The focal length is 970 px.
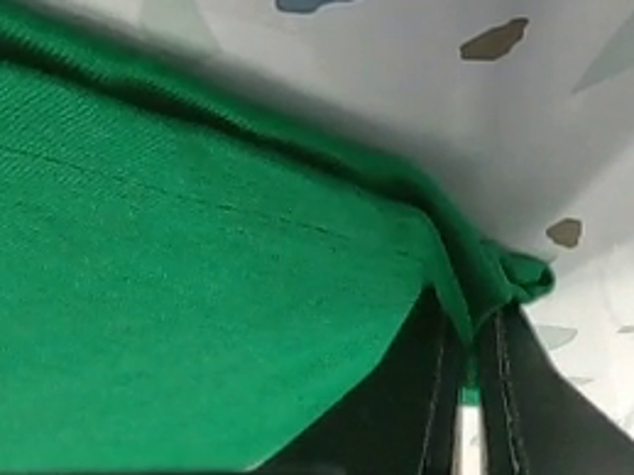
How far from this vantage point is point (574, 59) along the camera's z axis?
9.8 centimetres

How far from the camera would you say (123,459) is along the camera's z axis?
8.06 inches

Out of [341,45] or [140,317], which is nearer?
[341,45]

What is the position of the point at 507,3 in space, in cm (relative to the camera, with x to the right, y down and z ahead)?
(1.8, -2.3, 9.1)

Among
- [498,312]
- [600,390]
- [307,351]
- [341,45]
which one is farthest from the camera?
[600,390]

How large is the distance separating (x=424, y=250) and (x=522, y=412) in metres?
0.041

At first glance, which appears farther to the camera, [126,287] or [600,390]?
[600,390]

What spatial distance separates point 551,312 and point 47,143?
86mm

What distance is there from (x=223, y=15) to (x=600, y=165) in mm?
52

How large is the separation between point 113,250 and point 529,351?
5.5 centimetres

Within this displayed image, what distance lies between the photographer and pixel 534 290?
145 millimetres

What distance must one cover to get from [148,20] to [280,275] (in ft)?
0.169

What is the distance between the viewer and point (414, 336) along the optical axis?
119 mm

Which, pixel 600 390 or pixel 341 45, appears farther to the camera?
pixel 600 390

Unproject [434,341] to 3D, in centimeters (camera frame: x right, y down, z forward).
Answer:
(1.4, 1.3, 11.7)

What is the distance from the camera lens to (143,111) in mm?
105

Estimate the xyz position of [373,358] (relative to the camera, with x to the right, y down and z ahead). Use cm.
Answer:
(1.0, 2.0, 16.4)

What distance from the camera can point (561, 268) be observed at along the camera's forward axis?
5.63 inches

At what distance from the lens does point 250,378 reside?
170 millimetres

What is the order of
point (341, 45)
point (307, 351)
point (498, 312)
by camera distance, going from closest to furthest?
point (341, 45)
point (498, 312)
point (307, 351)

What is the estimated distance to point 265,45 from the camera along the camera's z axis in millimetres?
96

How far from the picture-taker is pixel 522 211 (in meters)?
0.127

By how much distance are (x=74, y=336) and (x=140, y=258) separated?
0.092ft
